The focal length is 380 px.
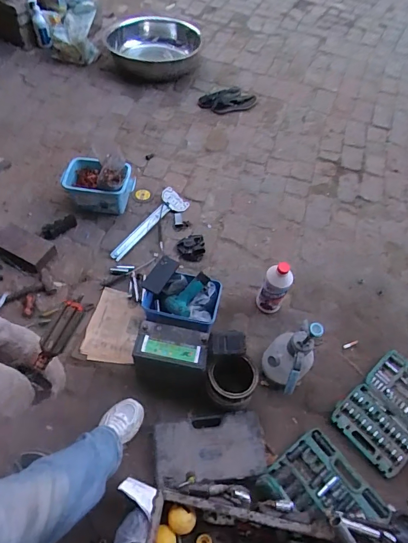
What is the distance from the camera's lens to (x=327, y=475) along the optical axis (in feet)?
3.676

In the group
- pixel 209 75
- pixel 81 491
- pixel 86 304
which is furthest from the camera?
pixel 209 75

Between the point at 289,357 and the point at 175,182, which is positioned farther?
the point at 175,182

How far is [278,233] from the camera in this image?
1.659m

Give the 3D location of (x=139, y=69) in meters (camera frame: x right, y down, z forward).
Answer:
(-0.355, -1.108, 2.107)

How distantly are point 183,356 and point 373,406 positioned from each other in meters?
0.642

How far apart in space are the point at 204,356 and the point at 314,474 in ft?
1.526

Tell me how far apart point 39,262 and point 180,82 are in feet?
4.516

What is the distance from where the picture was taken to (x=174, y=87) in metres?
2.230

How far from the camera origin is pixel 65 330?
318mm

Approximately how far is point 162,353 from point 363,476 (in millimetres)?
693

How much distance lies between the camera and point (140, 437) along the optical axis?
120.7 centimetres

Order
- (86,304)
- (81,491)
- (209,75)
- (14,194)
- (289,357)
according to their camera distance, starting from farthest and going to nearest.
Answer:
(209,75)
(14,194)
(86,304)
(289,357)
(81,491)

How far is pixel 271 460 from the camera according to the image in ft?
3.777

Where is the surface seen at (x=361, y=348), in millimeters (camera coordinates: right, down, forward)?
(572, 278, 1393)

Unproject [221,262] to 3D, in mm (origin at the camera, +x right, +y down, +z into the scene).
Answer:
(69, -38, 1558)

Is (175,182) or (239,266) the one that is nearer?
(239,266)

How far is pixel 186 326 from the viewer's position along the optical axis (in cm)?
124.1

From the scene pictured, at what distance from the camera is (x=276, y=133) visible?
6.684 feet

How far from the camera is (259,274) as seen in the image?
5.059 ft

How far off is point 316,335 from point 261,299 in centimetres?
40.5

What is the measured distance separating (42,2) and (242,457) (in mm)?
2369
